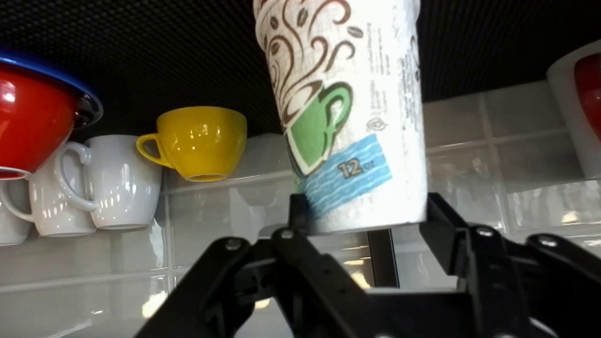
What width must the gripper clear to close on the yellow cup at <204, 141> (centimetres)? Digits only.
7.5
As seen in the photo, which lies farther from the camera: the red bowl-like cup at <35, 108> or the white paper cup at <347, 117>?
red bowl-like cup
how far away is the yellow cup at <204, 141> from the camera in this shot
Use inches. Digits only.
13.2
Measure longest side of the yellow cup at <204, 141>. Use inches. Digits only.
4.5
